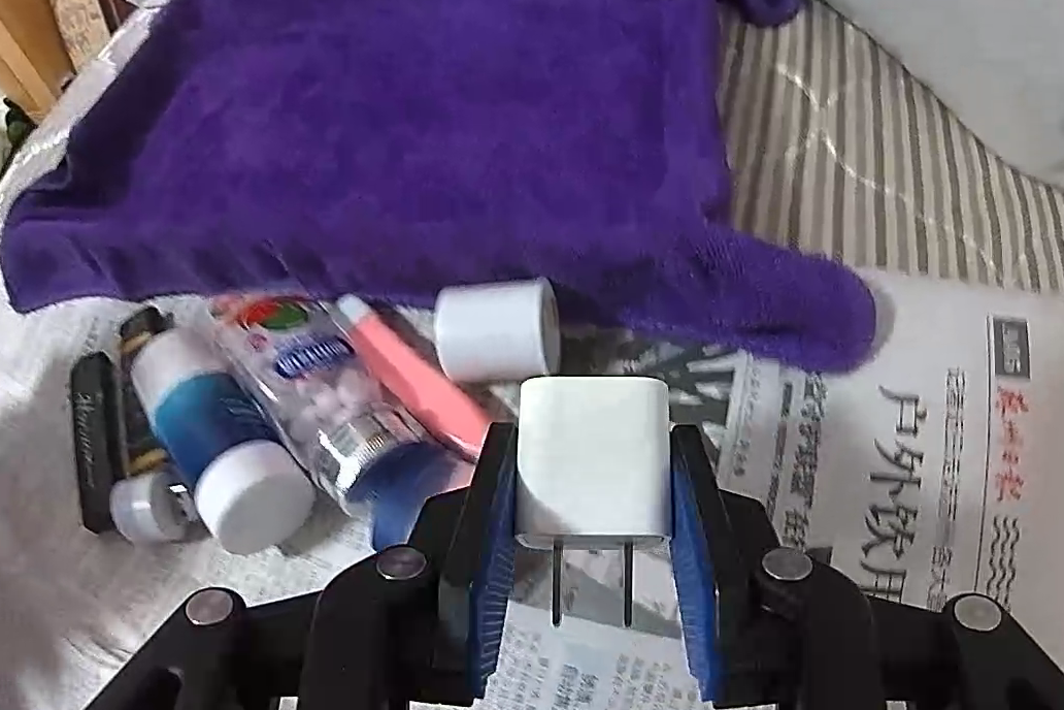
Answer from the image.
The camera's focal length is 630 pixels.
Is a gripper opening of 4.6 centimeters too small to fit around the white cylinder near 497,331? Yes or no?
=> no
From the white cylinder near 497,331 to the purple towel near 400,118: what is the 3D move in camera-relative left/right, up/down and forward/back? No need to be exact.
=> left 6 centimeters; up 8 centimeters; forward 9 centimeters
